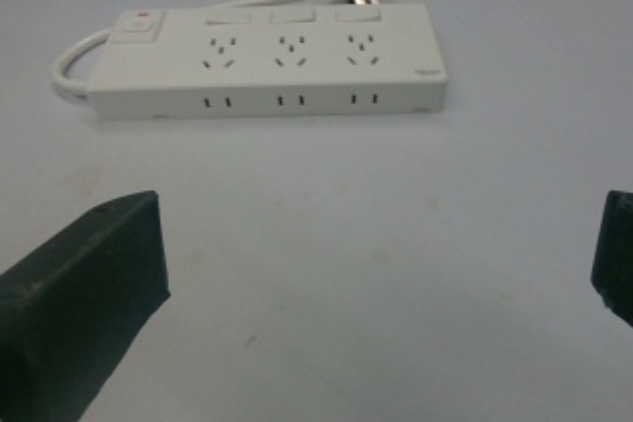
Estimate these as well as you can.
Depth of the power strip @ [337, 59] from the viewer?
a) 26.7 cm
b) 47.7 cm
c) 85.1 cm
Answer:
a)
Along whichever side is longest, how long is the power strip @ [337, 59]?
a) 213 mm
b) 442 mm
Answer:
a)
